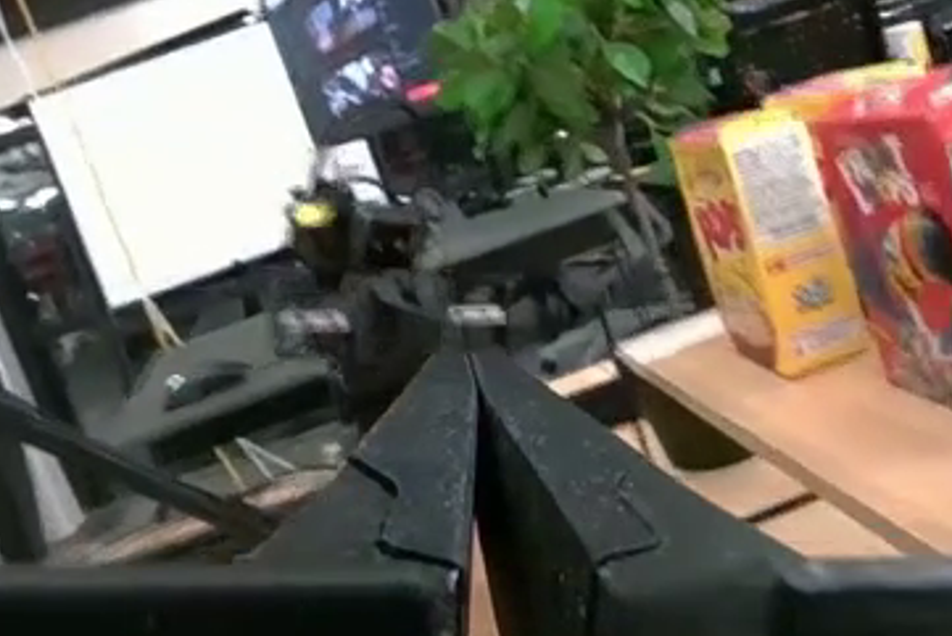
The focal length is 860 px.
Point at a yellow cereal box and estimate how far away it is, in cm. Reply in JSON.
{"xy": [763, 228], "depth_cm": 40.1}
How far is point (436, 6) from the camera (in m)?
1.205
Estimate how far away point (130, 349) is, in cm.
357.9
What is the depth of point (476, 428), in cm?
8.4
